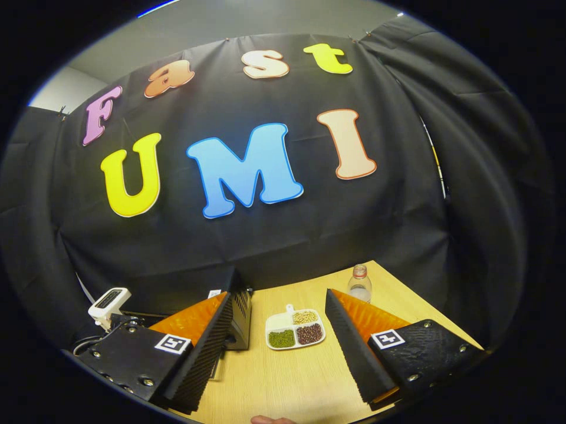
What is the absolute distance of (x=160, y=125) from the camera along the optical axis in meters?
0.488

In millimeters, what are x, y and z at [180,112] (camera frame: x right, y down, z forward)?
(-345, -391, 491)

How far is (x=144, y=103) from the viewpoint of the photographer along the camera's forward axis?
455 millimetres

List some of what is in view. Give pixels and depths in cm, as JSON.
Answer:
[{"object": "toaster", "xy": [239, 320], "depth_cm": 36.8}, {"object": "bottle", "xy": [360, 284], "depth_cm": 35.2}, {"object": "dish", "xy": [295, 330], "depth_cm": 40.4}]

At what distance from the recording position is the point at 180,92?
1.554 ft

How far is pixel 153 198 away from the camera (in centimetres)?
52.7

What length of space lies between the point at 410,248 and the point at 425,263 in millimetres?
147

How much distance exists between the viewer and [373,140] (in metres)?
0.575

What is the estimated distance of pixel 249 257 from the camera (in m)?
0.611

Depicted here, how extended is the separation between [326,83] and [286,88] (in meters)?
0.159

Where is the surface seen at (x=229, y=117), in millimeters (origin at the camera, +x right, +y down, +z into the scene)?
(-167, -347, 519)

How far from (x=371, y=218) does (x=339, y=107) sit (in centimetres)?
46.6

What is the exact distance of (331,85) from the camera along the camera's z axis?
21.03 inches

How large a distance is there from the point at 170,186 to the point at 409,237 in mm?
909

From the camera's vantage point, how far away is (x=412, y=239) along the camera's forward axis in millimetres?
632

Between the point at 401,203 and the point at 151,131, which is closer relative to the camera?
the point at 151,131
